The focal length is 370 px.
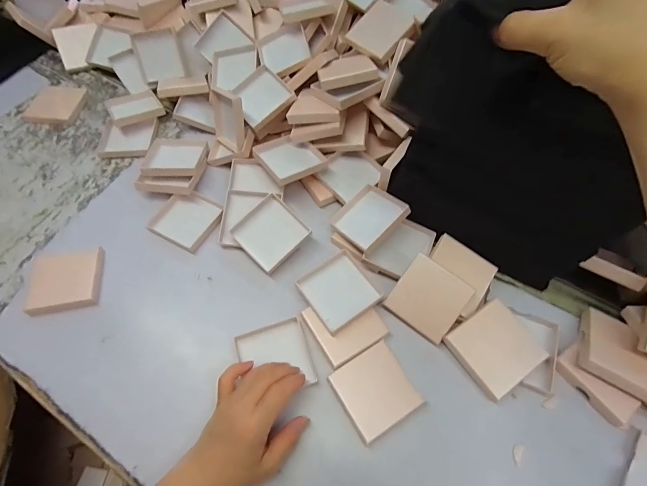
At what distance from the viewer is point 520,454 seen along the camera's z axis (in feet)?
1.22

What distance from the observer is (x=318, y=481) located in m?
0.36

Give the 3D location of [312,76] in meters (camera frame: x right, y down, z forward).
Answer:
(-0.015, -0.229, 0.506)

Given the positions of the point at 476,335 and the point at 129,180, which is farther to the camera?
the point at 129,180

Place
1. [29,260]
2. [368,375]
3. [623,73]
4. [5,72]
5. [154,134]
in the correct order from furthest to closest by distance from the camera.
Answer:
[5,72]
[154,134]
[29,260]
[368,375]
[623,73]

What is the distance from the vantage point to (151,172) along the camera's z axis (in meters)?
0.52

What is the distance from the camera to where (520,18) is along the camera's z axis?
0.22 m

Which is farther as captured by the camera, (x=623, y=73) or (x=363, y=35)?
(x=363, y=35)

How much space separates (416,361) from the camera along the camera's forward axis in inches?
16.07

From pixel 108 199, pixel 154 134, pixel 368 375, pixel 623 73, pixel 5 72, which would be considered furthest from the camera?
pixel 5 72

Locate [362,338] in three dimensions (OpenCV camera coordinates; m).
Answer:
(0.044, 0.106, 0.419)

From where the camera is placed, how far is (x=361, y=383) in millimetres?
398

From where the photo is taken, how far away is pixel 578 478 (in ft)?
1.17

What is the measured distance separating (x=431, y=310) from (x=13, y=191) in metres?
0.60

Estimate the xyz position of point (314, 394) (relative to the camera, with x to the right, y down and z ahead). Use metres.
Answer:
(-0.009, 0.157, 0.393)

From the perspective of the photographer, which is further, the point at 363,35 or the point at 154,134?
the point at 154,134

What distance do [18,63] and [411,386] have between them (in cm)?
86.5

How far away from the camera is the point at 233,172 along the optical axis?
0.53m

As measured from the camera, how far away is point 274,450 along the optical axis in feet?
1.16

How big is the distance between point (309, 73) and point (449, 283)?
336mm

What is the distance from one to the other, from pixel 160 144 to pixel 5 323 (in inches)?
11.59

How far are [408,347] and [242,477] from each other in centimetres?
20.3

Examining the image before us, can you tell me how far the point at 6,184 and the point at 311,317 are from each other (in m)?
0.49
